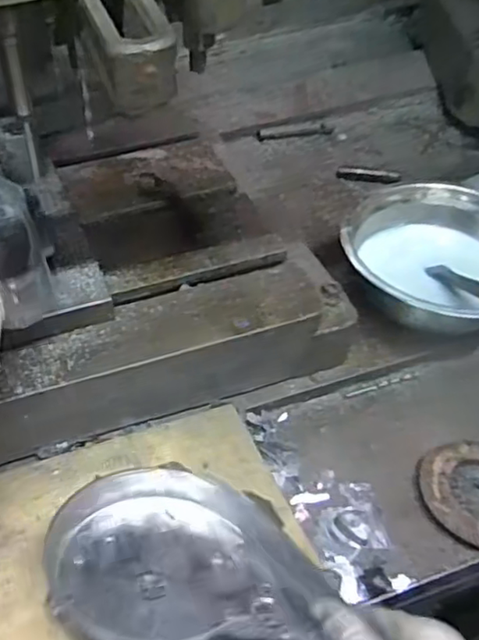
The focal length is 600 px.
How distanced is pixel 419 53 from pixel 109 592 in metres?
1.027

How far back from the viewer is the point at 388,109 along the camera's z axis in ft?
3.172

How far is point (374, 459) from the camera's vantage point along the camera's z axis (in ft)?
1.805

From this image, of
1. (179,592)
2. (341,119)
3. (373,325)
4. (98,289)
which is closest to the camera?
(179,592)

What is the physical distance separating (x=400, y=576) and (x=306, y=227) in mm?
427

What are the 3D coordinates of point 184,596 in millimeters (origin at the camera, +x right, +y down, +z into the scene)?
(-36, 177, 374)

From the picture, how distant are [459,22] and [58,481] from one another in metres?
0.836

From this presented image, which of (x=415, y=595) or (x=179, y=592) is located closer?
(x=179, y=592)

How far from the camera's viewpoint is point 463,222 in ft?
2.209

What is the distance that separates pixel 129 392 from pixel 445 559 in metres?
0.279

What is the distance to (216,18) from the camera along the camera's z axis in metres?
0.309

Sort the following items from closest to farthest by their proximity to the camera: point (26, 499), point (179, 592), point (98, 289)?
point (179, 592)
point (26, 499)
point (98, 289)

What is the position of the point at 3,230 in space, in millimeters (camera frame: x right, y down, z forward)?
(-209, -78, 511)

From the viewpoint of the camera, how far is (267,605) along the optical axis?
1.256 ft

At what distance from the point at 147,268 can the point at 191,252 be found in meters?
0.045

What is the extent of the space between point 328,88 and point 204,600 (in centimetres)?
79.8

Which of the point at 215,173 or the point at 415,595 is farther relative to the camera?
the point at 215,173

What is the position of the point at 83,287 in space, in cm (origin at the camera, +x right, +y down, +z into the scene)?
(-12.8, -2.5, 47.7)

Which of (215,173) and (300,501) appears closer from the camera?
(300,501)

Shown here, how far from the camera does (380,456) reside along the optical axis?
554 millimetres

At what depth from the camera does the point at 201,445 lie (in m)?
0.491

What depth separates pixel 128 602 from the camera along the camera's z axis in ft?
1.188

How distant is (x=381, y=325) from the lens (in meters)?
0.632
